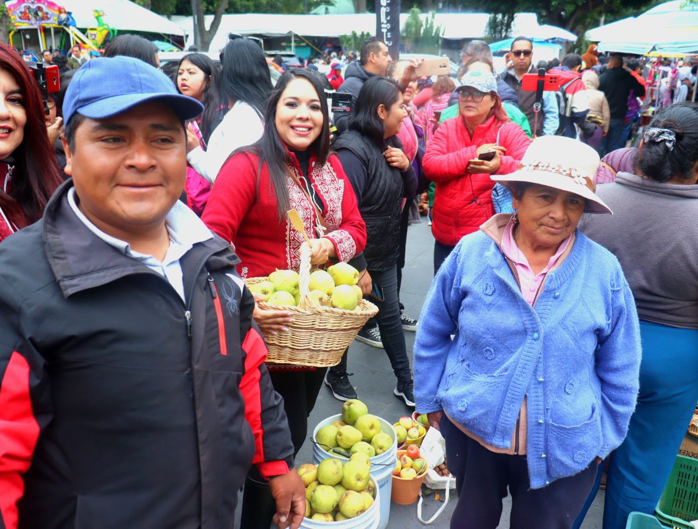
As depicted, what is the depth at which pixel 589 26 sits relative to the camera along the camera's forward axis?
36.9 meters

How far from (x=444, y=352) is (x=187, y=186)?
215cm

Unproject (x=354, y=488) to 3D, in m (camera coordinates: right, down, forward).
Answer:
(0.03, 1.12, 2.77)

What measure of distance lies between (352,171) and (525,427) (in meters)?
2.16

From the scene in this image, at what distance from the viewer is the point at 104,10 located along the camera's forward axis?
23953 mm

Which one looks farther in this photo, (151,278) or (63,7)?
(63,7)

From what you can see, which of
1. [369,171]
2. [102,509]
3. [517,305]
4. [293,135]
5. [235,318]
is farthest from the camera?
[369,171]

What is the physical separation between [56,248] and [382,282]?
9.81 feet

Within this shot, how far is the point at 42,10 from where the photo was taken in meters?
19.8

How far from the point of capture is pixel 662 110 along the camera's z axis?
2.58 metres

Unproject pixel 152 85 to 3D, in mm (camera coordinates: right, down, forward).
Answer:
(-490, -447, 1379)

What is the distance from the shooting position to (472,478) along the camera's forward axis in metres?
2.29

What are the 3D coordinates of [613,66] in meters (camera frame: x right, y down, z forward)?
(4.83, -3.61, 10.07)

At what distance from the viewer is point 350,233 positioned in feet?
9.33

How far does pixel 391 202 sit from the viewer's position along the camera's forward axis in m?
4.01

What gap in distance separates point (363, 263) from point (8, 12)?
13.0 metres

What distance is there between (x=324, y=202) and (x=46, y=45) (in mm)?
25341

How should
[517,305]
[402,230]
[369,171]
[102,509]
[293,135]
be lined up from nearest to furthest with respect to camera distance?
[102,509]
[517,305]
[293,135]
[369,171]
[402,230]

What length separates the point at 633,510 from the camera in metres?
2.67

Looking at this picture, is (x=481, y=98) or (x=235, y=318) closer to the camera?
(x=235, y=318)

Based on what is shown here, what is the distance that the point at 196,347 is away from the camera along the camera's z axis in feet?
4.62

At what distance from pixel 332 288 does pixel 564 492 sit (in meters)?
1.23

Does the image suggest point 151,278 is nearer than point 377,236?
Yes
